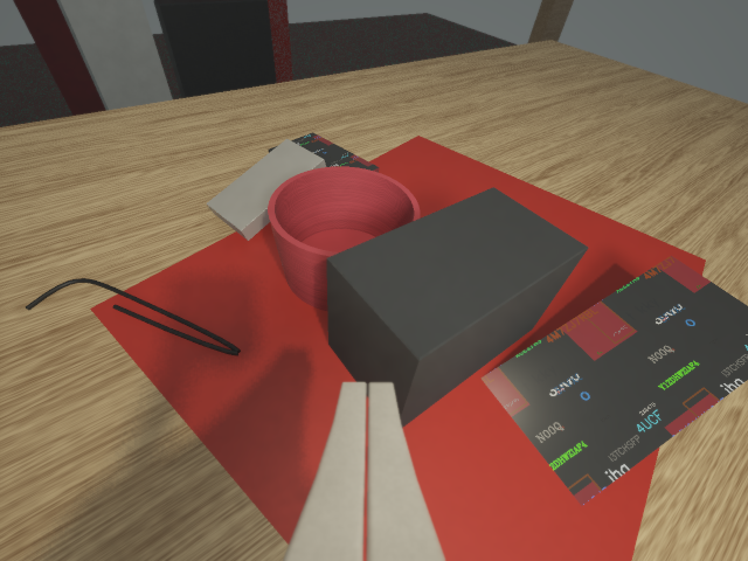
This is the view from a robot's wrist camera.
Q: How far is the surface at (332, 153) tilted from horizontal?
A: 0 deg.
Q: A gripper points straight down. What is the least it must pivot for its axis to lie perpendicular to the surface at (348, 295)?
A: 90 deg.
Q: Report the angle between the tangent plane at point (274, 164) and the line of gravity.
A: 72 deg.
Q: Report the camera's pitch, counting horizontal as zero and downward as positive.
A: 47 deg.
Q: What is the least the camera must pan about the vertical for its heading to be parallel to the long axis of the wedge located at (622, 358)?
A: 56 deg.
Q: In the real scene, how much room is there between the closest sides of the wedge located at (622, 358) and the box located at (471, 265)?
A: 0.2 in.
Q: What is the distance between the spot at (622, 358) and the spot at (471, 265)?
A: 5.0 in.
